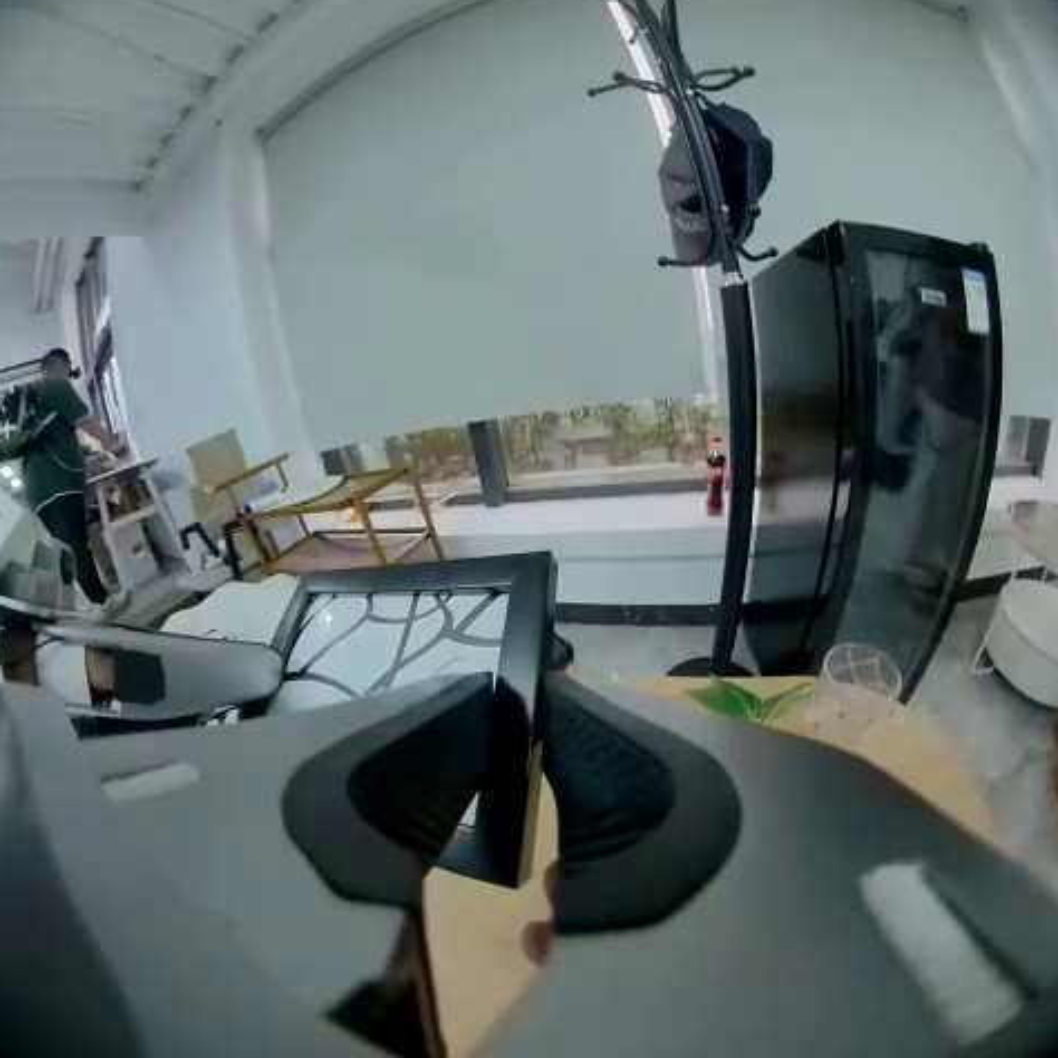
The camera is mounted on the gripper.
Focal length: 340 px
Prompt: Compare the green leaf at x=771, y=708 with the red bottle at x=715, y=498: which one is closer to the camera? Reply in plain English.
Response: The green leaf sits closer.

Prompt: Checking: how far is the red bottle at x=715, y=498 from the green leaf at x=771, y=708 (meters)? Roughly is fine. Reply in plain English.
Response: The distance is about 0.70 m.

